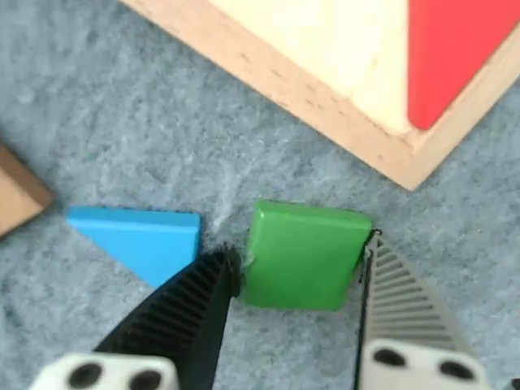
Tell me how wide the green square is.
Approximately 3.5 cm.
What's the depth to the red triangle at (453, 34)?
Close to 8.4 cm.
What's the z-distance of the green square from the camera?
I'd say 11.0 cm.
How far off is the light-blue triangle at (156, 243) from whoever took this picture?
10.2 cm.
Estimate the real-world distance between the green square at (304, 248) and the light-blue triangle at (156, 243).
It comes to 4.3 cm.
